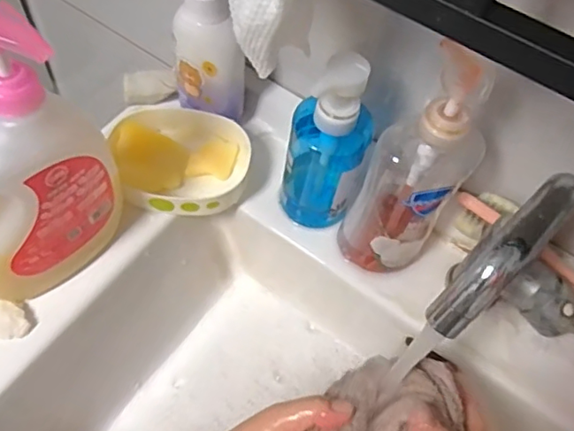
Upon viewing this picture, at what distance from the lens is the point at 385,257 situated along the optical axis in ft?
1.659

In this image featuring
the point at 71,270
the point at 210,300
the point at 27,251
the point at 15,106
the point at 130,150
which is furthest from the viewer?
the point at 210,300

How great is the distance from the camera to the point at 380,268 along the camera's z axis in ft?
1.713

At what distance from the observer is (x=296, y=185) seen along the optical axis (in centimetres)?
53.3

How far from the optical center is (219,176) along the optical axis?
55.8 centimetres

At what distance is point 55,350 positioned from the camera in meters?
0.477

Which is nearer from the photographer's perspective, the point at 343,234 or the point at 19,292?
the point at 19,292

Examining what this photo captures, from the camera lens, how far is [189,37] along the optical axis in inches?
19.70

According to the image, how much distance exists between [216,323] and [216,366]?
1.98 inches

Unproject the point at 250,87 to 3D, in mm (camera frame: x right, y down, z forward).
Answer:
(-39, -136, 586)

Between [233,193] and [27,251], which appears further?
[233,193]

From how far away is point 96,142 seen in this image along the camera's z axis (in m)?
0.432

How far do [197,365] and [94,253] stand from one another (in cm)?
17.1

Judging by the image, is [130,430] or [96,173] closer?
[96,173]

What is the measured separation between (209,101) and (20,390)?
0.304m

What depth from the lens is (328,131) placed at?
17.97 inches

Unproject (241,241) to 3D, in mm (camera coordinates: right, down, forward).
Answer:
(-52, 28, 627)

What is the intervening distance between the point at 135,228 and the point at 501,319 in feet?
1.134

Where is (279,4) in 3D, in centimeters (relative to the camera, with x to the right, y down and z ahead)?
(-0.4, -11.6, 30.2)

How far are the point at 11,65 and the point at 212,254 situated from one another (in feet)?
1.003

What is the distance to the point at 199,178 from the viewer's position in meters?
0.561

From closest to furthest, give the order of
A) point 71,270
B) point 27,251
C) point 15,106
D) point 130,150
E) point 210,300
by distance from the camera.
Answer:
point 15,106 → point 27,251 → point 71,270 → point 130,150 → point 210,300

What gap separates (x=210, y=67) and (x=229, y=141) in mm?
88
